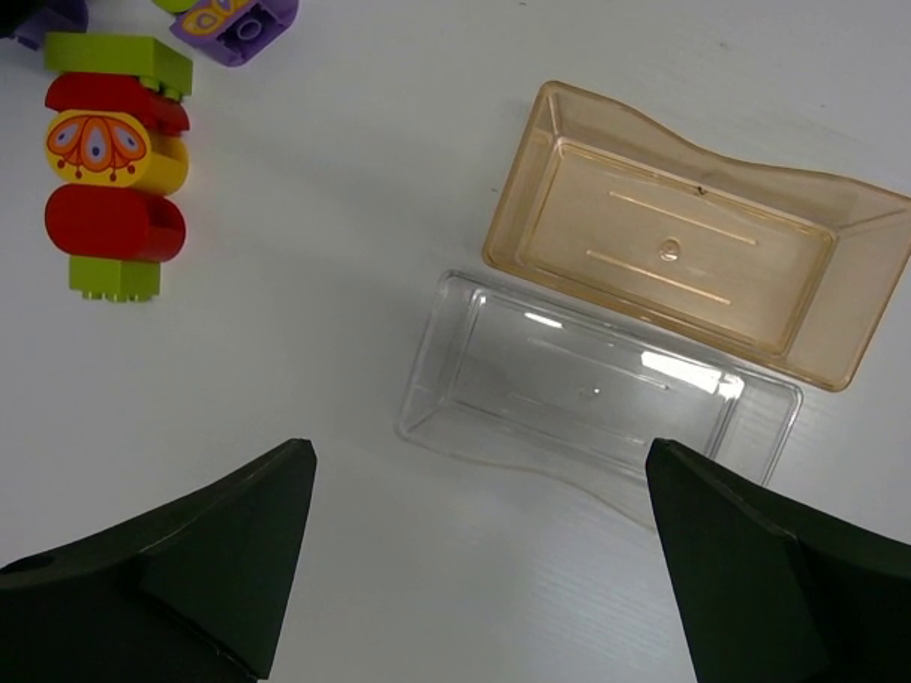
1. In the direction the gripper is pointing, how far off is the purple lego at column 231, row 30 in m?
0.251 meters
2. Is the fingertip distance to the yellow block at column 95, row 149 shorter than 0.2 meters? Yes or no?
no
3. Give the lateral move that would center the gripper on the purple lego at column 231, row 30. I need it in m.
0.130 meters to the left
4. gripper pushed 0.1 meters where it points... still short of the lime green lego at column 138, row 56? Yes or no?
yes
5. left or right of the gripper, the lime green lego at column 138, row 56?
left
